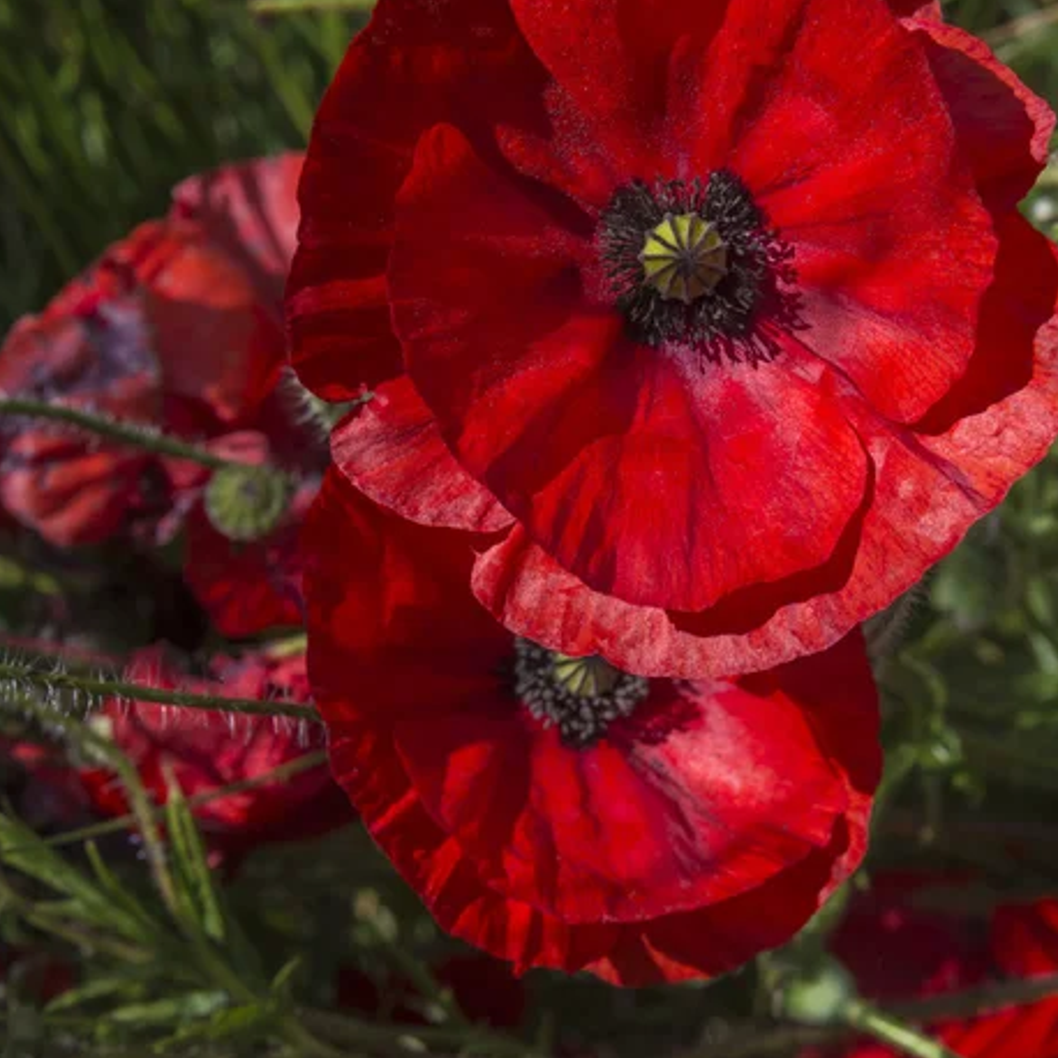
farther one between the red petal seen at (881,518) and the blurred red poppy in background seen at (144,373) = blurred red poppy in background
